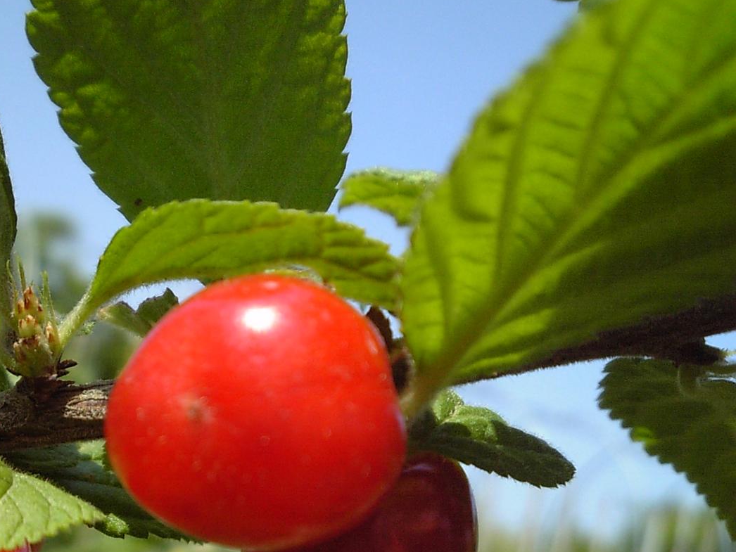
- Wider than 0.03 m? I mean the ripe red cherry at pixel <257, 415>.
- No.
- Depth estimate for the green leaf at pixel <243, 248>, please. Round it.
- About 0.08 m from the camera.
